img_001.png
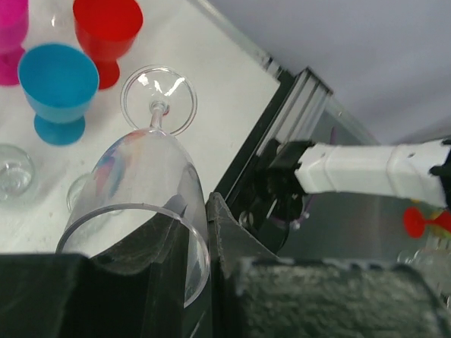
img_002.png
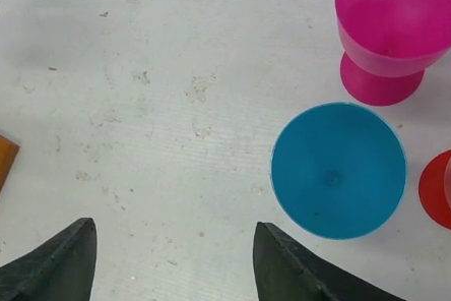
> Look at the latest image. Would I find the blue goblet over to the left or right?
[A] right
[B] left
[A]
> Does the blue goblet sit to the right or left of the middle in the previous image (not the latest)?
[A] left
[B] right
[A]
